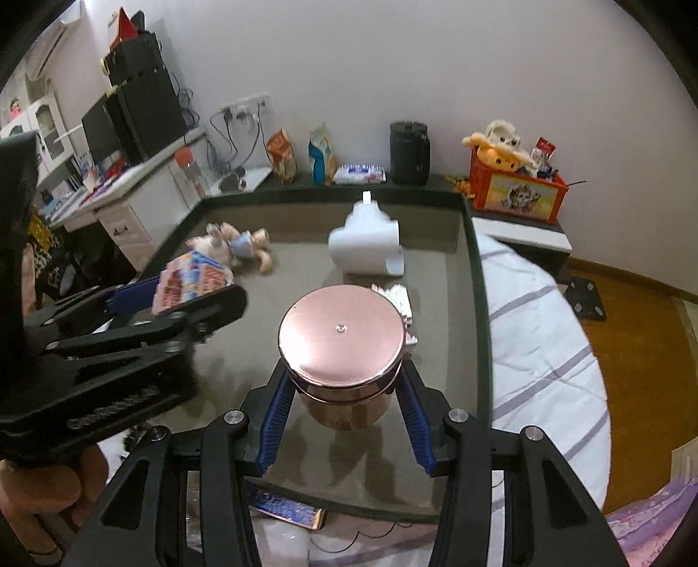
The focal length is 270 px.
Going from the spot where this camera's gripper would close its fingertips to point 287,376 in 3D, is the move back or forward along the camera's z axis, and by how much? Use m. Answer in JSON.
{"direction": "back", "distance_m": 0.032}

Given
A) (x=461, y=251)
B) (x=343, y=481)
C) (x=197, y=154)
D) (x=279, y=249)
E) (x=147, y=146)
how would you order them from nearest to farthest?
1. (x=343, y=481)
2. (x=461, y=251)
3. (x=279, y=249)
4. (x=147, y=146)
5. (x=197, y=154)

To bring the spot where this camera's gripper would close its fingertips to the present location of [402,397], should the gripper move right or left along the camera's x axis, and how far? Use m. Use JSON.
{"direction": "right", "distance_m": 0.022}

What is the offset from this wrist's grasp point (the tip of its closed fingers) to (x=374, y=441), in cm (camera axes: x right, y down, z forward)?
(1.8, 5.0, 1.8)

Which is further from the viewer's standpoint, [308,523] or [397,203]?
[397,203]

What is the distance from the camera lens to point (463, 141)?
669mm

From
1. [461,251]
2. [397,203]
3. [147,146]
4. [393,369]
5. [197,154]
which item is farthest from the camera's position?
[197,154]

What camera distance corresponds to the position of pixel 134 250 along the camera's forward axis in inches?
34.14

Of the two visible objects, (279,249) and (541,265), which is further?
(541,265)

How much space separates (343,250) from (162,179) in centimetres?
102.6

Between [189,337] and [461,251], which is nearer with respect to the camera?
[189,337]

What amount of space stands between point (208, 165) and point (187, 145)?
169 mm

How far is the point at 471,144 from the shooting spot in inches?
25.73

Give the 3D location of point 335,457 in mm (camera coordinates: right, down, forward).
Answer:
(-5, 96, 143)

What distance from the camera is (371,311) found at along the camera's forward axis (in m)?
0.099

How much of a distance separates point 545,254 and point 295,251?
82.7cm

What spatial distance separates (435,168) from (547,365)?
97.1 cm

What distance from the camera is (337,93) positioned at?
2.515ft

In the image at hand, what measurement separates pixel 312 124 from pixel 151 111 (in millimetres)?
683

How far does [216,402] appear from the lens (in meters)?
0.172

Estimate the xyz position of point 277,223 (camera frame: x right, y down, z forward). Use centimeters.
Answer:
(-6.9, -7.9, 26.8)

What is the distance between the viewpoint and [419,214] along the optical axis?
8.89 inches

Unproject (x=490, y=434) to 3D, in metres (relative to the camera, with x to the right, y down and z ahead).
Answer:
(0.046, 0.042, 0.068)

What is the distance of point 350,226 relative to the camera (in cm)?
19.8

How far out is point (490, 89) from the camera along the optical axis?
23.81 inches

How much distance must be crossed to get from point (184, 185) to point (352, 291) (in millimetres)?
1126

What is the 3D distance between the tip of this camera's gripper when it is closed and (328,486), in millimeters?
75
